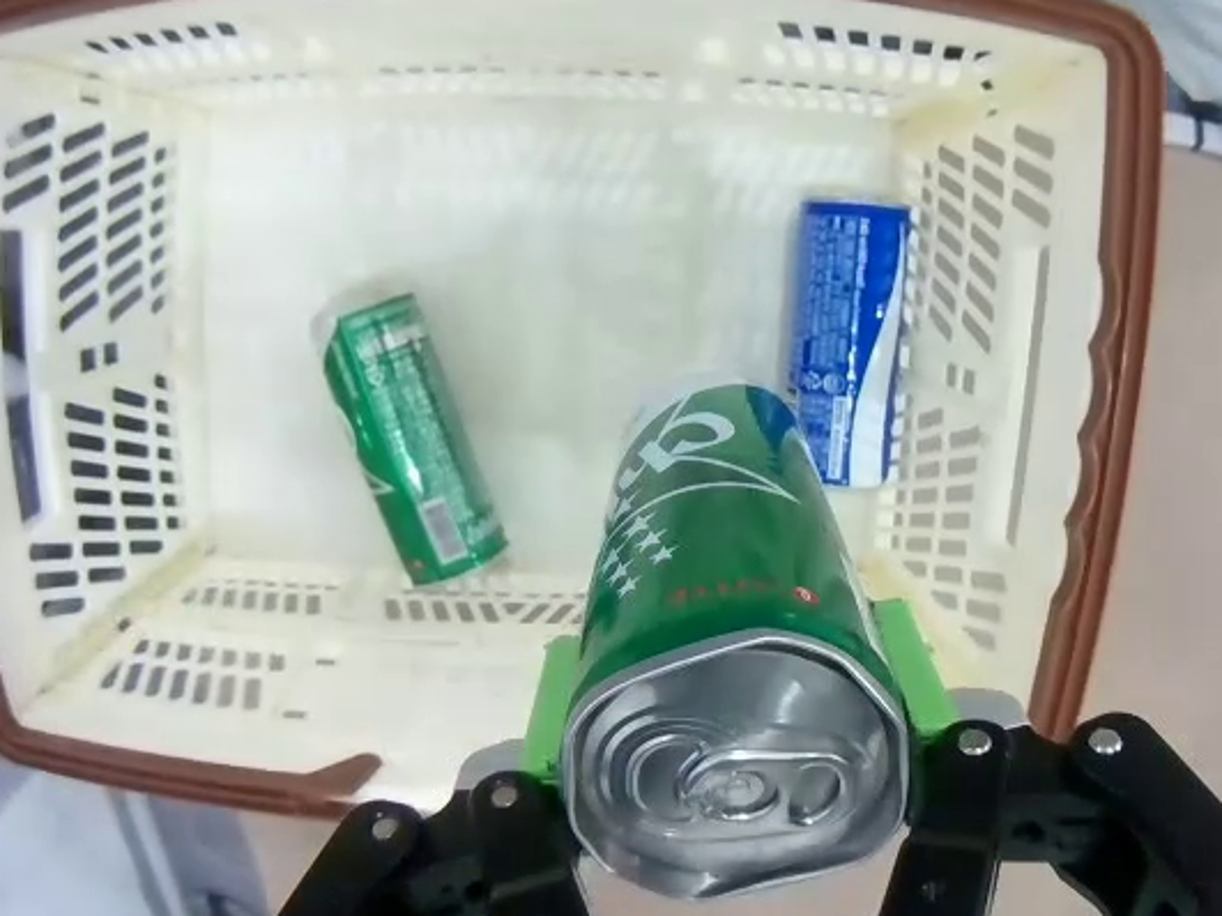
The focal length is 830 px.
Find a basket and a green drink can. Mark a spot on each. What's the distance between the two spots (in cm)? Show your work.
Basket: pixel (553, 132), depth ≈ 38.4 cm
Green drink can: pixel (737, 726), depth ≈ 10.2 cm
Offset in the image plane ≈ 19.5 cm
Depth offset = 38.4 - 10.2 = 28.2 cm
Total distance = sqrt(offset in the image plane^2 + depth offset^2) = sqrt(19.5^2 + 28.2^2) = 34.3 cm
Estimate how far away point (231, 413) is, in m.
0.39
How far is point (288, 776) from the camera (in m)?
0.23
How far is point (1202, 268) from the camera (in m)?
0.44
